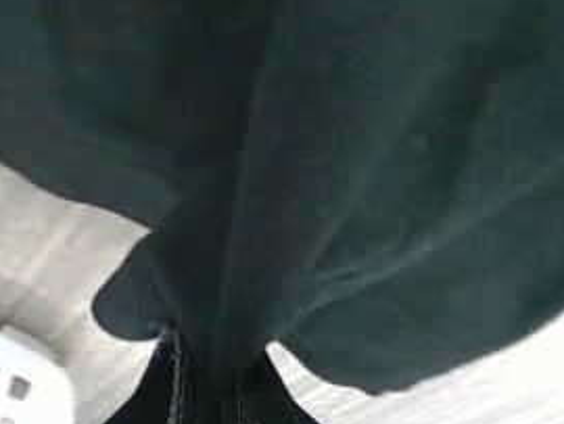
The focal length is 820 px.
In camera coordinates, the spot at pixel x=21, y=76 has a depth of 6.3 inches.
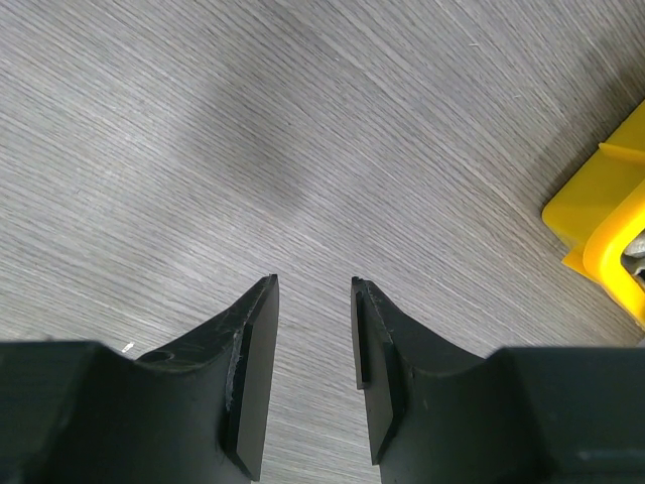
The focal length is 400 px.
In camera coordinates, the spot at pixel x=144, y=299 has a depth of 8.1 inches.
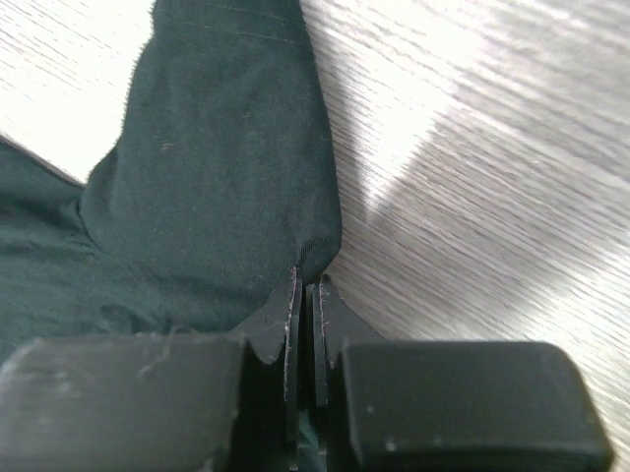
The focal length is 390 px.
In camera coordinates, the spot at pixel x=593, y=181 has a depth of 4.7 inches.
